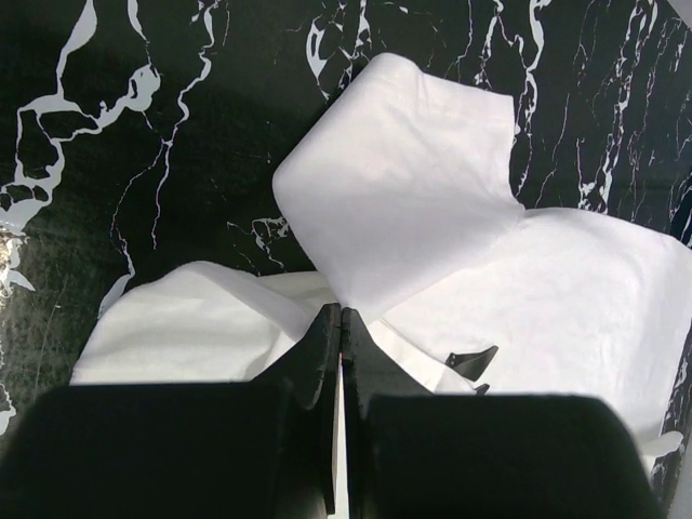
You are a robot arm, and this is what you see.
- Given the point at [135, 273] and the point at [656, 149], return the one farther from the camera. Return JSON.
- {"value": "point at [656, 149]"}
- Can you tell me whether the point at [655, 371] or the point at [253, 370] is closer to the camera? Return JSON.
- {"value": "point at [253, 370]"}
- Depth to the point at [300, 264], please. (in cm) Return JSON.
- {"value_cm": 23.6}
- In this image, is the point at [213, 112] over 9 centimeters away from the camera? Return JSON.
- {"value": true}
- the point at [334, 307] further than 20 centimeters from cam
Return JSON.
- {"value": false}
